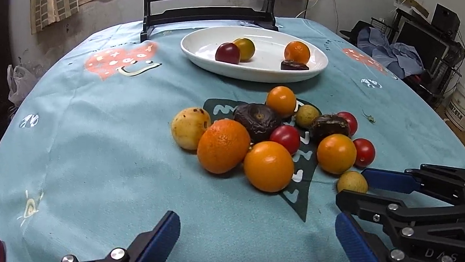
1. If you cut the photo vertically between the dark brown fruit @ 325,125 and the orange fruit @ 224,143, would the orange fruit @ 224,143 be on the left-hand piece?
yes
2. Scanning the picture left to right like English text, which would you reach first, the orange fruit @ 224,143 or the dark brown fruit @ 325,125?
the orange fruit
